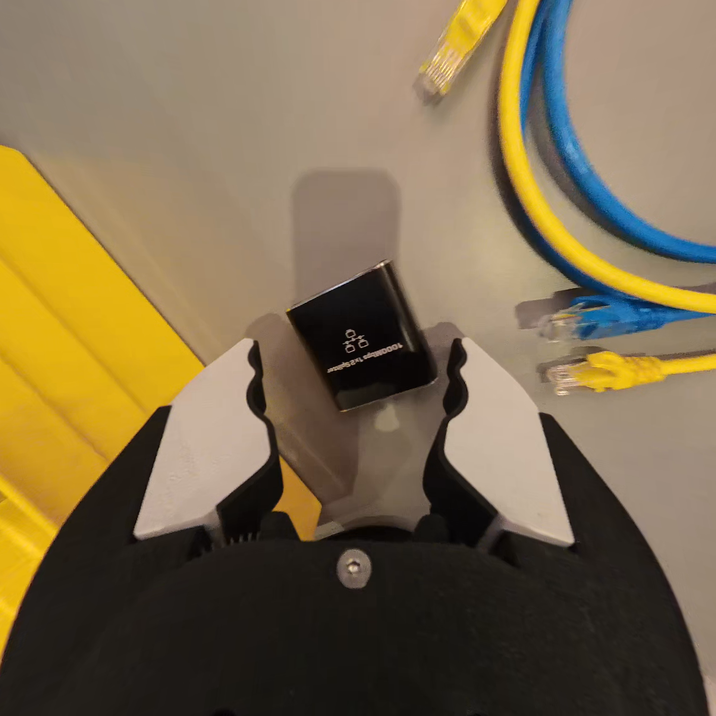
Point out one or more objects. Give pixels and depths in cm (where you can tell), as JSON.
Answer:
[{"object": "yellow cords", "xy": [542, 217]}, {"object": "black switch", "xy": [362, 337], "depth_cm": 13.4}, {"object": "yellow bin", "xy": [58, 310], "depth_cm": 12.4}, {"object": "grey table", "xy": [194, 116], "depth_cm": 13.5}]

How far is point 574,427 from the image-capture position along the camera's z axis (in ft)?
0.49

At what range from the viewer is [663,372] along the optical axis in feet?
0.40

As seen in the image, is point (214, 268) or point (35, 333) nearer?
point (35, 333)

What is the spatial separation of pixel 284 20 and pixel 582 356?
184mm

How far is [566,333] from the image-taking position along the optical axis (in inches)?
4.43

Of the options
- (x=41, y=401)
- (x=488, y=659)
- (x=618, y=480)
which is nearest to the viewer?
(x=488, y=659)

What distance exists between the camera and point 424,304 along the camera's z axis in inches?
5.63

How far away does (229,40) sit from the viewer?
4.78 inches

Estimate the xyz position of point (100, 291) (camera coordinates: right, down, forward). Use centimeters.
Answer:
(-12.5, -3.2, 14.6)

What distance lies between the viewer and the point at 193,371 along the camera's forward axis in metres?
0.17

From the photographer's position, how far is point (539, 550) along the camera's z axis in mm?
56

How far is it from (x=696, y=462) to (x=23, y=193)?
0.34 meters

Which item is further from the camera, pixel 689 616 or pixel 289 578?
pixel 689 616

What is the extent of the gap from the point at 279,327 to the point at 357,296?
0.06m

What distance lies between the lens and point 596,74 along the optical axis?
0.10 meters

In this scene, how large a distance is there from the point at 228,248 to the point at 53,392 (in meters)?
0.09

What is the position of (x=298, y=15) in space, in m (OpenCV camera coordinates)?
(-0.022, -0.130, 0.114)
